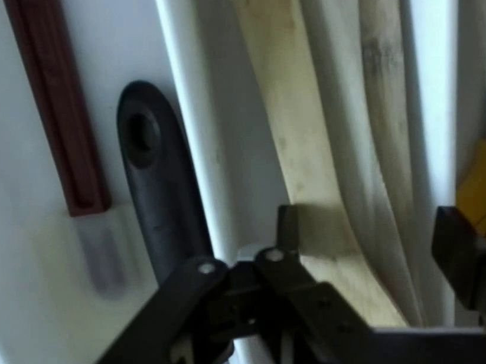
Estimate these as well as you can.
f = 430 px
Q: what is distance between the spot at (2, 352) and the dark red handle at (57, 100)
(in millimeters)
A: 101 millimeters
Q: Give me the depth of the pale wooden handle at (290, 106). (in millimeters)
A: 161 millimeters
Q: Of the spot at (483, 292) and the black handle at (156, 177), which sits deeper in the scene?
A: the black handle at (156, 177)
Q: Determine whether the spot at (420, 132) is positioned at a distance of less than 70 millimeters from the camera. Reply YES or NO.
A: NO
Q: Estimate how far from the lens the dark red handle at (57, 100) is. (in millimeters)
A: 178 millimeters
